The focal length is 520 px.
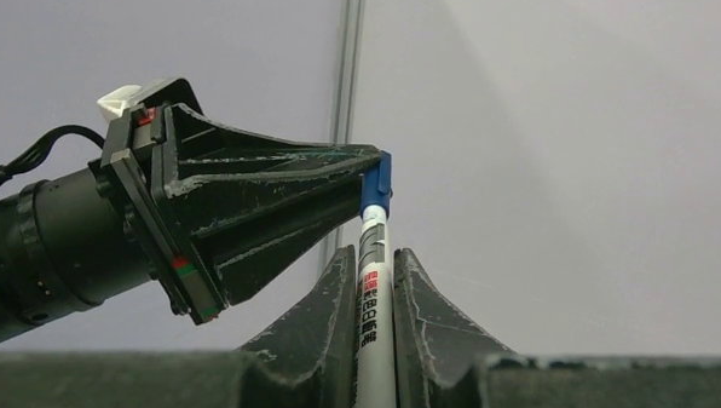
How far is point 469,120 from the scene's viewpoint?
0.831m

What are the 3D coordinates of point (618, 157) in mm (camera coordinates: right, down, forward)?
(358, -64, 706)

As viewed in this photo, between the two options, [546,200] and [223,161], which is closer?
[223,161]

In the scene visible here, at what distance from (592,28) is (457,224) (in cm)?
35.5

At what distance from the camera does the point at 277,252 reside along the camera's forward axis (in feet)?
0.702

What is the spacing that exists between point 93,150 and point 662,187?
0.718 m

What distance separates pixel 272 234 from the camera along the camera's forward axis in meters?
0.211

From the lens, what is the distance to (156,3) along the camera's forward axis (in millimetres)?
655

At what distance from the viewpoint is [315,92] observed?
90.7cm

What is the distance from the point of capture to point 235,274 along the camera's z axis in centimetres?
21.2

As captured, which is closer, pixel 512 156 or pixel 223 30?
pixel 223 30

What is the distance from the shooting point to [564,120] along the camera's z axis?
746mm

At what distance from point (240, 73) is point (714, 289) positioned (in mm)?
712

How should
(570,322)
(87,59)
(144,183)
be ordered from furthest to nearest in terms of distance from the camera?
1. (570,322)
2. (87,59)
3. (144,183)

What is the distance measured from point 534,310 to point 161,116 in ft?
2.249

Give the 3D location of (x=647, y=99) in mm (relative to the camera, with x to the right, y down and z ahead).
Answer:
(385, -139, 679)

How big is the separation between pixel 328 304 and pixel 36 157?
19.0 cm

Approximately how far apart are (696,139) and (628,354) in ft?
1.005

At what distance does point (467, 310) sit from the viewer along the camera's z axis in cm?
85.9

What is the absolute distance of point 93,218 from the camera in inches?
8.37

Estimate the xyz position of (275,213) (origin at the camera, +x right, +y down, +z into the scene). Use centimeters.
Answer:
(-3.3, 0.4, 20.8)

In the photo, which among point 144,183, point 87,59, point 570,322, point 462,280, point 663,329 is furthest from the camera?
point 462,280

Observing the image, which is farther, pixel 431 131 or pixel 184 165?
pixel 431 131
